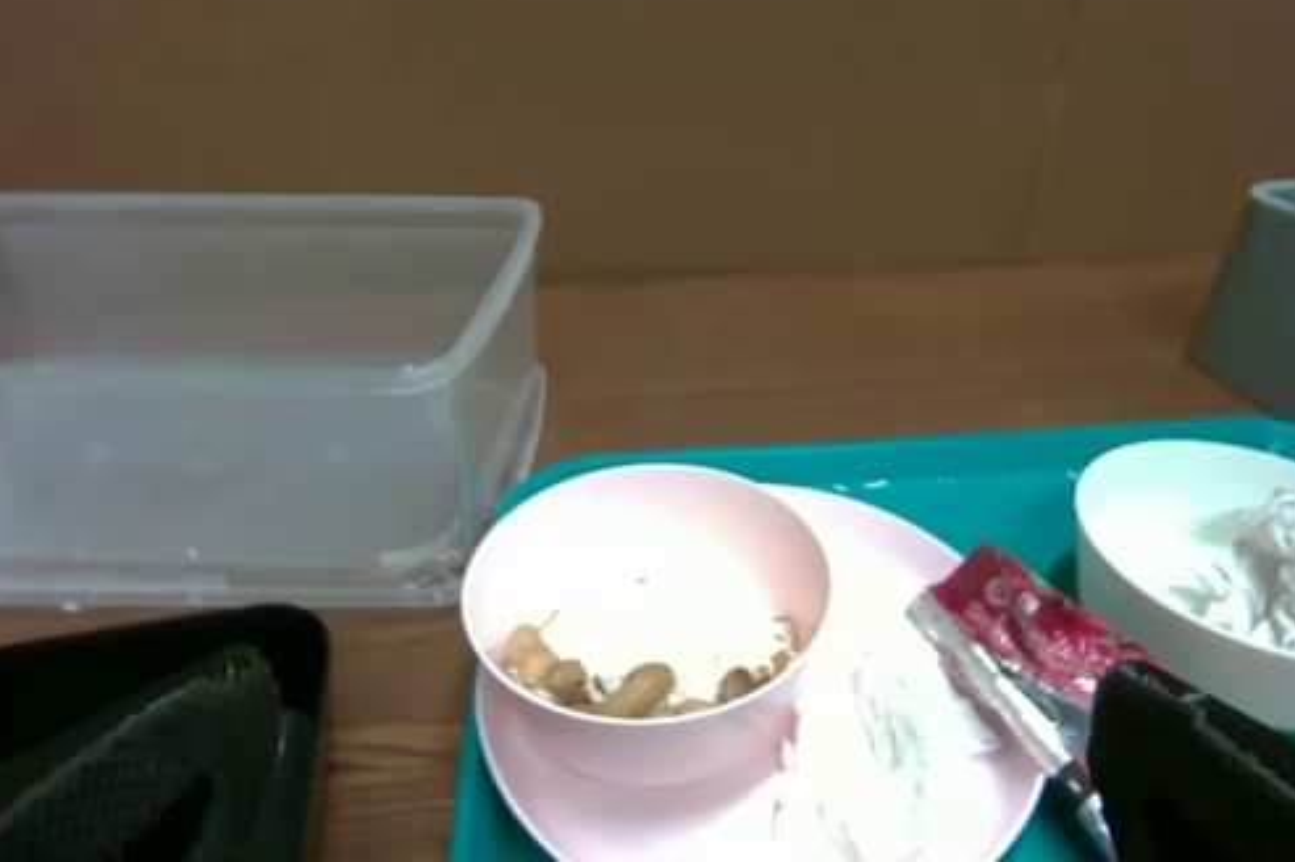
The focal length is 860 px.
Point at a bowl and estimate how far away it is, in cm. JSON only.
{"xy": [681, 524], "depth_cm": 33.4}
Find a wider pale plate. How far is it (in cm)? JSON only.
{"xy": [594, 821], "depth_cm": 25.2}
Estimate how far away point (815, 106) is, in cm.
57.1
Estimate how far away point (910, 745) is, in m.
0.269
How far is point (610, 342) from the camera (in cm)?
53.2
